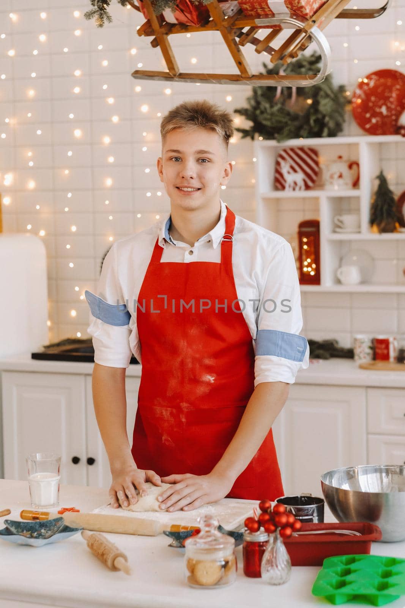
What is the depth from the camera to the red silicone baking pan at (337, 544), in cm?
216.8
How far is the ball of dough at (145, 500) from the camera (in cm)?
243.9
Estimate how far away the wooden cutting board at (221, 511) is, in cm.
241.0
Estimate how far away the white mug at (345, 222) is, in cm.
398.8
